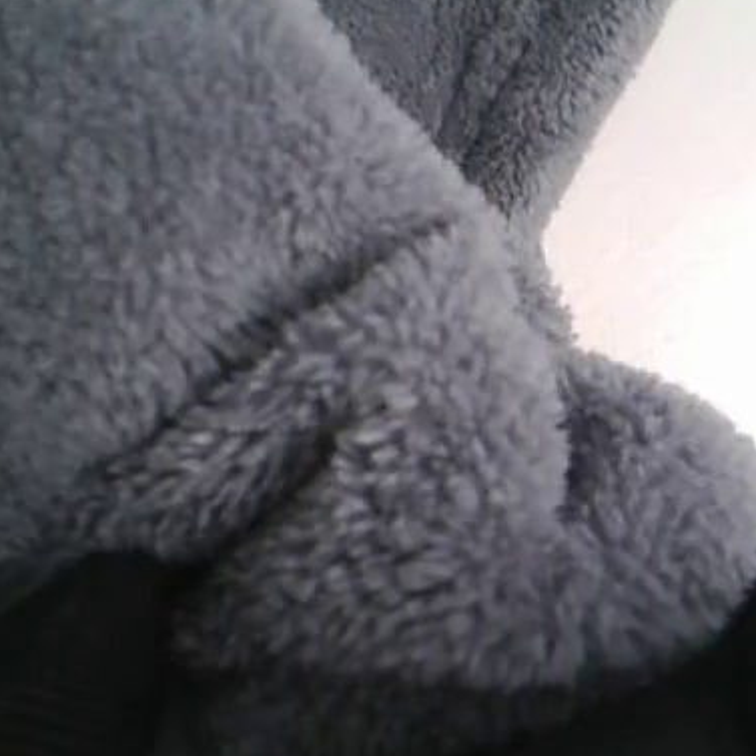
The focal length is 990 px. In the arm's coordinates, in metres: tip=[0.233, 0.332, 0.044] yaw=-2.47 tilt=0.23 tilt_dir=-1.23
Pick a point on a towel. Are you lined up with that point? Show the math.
Towel: at (406, 488)
Spot straight below the gripper: (454, 663)
Offset right in the picture ≈ -0.008 m
Offset up in the picture ≈ 0.027 m
Picture right, in the arm's axes = (cos(yaw), sin(yaw)) = (cos(-2.47), sin(-2.47)) = (-0.783, -0.622)
Picture up, in the arm's axes = (-sin(yaw), cos(yaw)) = (0.622, -0.783)
Move = offset right × picture right + offset up × picture up = -0.008 × (-0.783, -0.622) + 0.027 × (0.622, -0.783) = (0.023, -0.016) m
Target = tip + move = (0.233, 0.332) + (0.023, -0.016) = (0.256, 0.316) m
Distance to move = √(0.023² + (-0.016)²) = 0.028 m
Lined up (within 0.02 m)? 0.028 ≥ 0.02, so no
